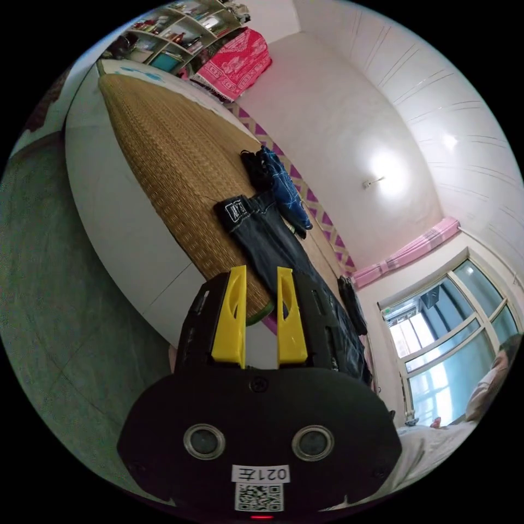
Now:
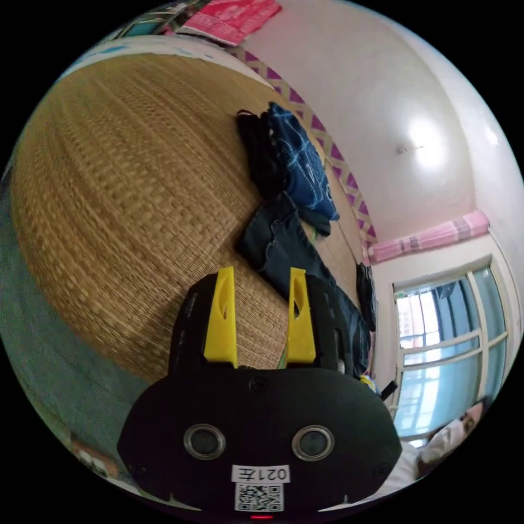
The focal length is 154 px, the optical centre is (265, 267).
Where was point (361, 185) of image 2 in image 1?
[334, 222]
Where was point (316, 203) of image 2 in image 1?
[291, 202]
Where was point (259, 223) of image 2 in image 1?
[258, 199]
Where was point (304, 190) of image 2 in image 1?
[282, 191]
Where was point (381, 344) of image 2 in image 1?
[379, 360]
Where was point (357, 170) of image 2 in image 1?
[330, 209]
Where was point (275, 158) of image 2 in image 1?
[265, 172]
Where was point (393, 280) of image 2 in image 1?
[377, 299]
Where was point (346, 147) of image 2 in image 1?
[319, 190]
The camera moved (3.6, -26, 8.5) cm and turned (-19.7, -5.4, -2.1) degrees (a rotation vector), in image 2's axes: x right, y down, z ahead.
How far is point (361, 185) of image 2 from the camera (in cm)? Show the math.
Match in image 1: (334, 222)
Lens distortion: too large to triangulate
Depth by eye: about 162.6 cm
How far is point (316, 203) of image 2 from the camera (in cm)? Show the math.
Match in image 1: (291, 202)
Lens distortion: too large to triangulate
Depth by eye: about 35.0 cm
